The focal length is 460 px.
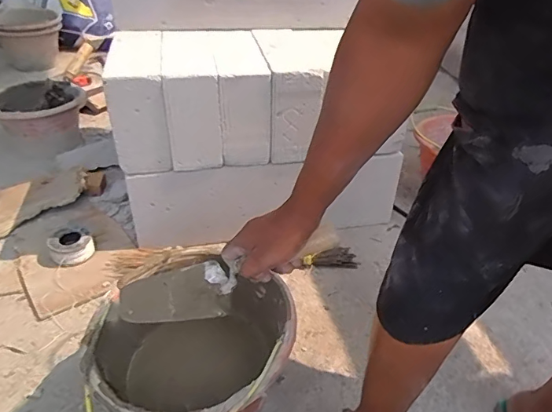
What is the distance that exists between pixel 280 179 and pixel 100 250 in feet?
1.38

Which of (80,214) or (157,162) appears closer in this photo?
(157,162)

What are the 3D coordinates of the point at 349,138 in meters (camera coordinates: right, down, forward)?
(0.076, -0.069, 0.460)

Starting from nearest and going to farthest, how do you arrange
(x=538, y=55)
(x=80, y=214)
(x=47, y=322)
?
(x=538, y=55), (x=47, y=322), (x=80, y=214)

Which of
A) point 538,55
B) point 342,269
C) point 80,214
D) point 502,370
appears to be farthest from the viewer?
point 80,214

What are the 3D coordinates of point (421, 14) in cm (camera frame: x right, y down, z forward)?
(11.6, -15.3, 35.3)

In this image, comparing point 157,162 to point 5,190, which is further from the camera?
point 5,190

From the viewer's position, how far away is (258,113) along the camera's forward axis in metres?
0.89

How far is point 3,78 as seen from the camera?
6.329 ft

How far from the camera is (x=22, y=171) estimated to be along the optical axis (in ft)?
4.19

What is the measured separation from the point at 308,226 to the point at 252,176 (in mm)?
460

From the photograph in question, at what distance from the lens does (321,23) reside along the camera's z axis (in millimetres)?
1074

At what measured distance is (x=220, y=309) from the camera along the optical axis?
598 millimetres

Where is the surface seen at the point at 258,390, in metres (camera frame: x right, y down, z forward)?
(-0.020, 0.221, 0.553)

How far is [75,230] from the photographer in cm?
102.3

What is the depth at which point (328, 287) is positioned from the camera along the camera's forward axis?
37.81 inches

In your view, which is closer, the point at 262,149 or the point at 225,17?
the point at 262,149

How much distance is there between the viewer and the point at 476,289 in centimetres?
46.0

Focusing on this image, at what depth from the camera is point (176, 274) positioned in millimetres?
635

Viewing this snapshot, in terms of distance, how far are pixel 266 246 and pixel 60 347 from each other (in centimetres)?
51.3

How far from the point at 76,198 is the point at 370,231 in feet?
2.39

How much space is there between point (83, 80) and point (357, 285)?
1.46 metres

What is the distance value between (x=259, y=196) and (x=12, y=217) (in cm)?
58.7
